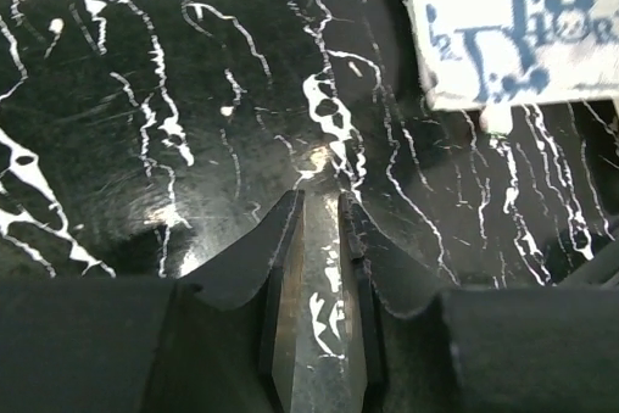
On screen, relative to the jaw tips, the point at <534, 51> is higher.
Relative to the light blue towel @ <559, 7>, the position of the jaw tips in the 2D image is lower.
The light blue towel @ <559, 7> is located 0.229 m from the end effector's fingertips.
